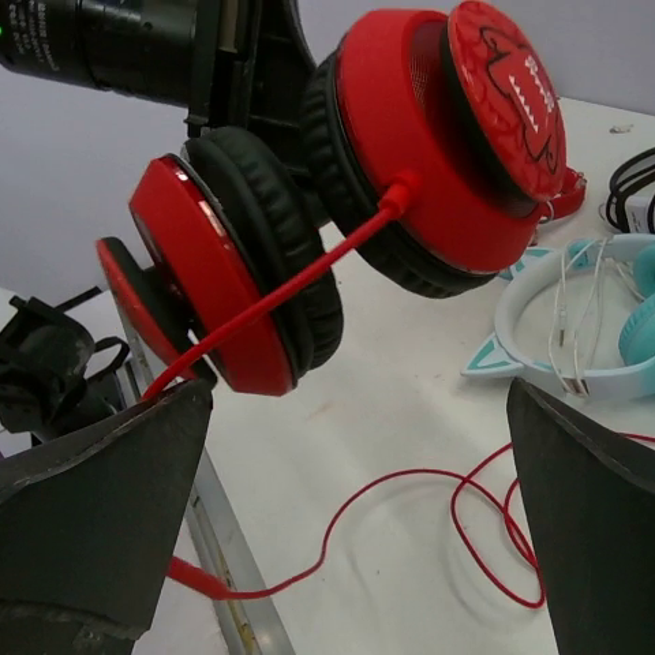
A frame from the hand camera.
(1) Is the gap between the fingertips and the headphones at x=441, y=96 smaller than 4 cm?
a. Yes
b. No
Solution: b
